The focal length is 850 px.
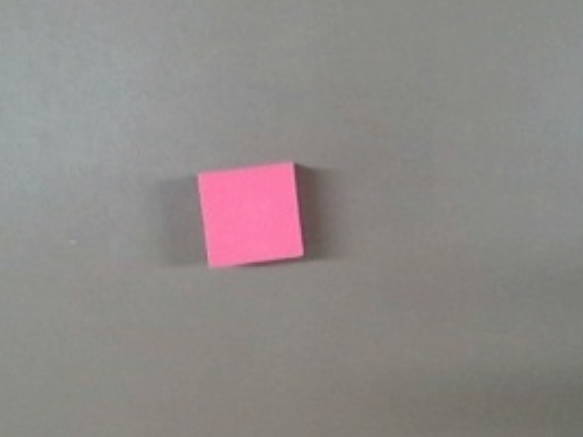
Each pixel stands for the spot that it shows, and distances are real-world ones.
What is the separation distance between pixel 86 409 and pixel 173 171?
0.183 meters

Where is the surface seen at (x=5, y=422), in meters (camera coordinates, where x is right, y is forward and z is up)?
(-0.209, 0.599, -0.149)

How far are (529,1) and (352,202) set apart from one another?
17.7cm

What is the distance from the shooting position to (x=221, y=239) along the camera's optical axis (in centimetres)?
53.1

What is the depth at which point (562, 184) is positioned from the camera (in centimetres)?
58.6

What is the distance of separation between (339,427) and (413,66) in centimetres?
25.5

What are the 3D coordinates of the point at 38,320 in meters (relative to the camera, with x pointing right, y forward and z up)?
(-0.181, 0.595, -0.073)

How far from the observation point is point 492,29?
58.2cm

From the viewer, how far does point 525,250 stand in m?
0.589

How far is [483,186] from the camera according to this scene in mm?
587

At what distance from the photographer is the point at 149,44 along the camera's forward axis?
0.584 meters

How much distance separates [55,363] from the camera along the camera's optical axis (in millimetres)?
597

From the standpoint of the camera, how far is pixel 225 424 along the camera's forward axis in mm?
598

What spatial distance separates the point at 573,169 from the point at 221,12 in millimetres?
261

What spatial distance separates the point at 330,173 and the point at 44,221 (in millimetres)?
203

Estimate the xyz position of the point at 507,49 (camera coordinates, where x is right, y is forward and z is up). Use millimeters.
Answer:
(144, 582, 113)

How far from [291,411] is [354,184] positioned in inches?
6.55

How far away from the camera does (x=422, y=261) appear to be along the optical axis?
590 mm
